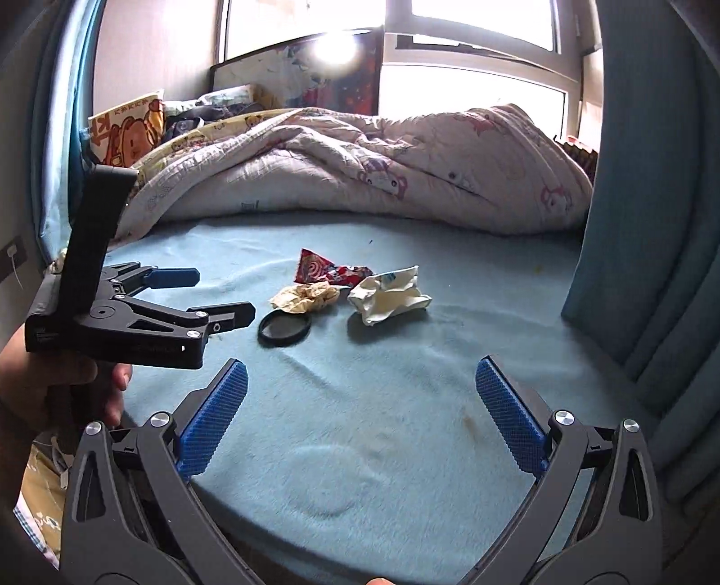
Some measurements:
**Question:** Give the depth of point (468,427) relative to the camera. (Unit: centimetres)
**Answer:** roughly 18.8 cm

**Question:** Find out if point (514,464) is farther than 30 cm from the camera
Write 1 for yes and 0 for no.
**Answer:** 0

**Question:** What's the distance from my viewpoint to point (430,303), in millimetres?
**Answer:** roughly 323 mm

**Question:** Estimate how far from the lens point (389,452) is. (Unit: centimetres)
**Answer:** roughly 17.4 cm

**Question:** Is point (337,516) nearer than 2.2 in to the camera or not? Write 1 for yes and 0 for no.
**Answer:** 0

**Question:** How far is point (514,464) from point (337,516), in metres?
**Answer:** roughly 0.133 m

